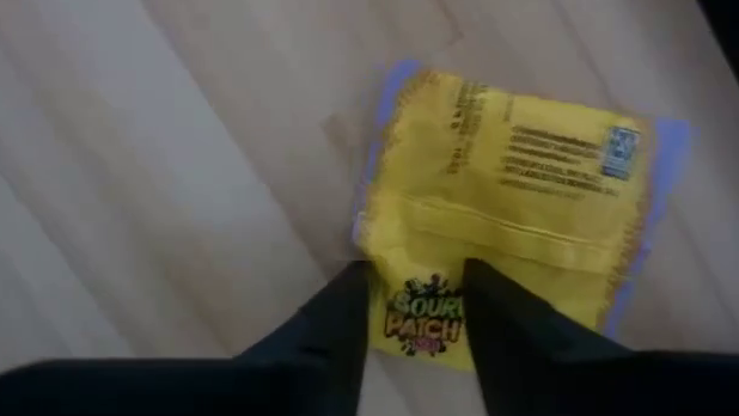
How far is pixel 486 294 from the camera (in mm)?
83

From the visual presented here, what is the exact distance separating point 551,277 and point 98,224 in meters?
0.12

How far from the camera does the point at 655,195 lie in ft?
0.35

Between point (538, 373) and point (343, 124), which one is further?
point (343, 124)

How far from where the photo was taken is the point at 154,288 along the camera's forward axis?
0.10 meters

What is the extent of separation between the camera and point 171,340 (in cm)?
10.4

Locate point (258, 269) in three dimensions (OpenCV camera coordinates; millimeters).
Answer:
(-29, 16, 104)

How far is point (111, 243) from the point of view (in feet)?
0.33

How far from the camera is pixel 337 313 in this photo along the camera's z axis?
0.240 feet

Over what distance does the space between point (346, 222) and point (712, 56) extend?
10.9cm

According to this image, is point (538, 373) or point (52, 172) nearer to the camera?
point (538, 373)

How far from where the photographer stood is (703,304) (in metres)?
0.11

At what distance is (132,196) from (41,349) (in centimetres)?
4.8

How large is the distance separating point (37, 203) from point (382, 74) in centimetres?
9.5

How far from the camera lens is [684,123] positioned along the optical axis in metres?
0.11

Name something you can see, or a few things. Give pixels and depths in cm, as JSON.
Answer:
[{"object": "yellow candy packet", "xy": [508, 197], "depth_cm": 9.6}]

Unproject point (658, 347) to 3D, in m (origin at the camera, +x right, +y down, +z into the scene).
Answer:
(0.083, 0.040, 0.110)
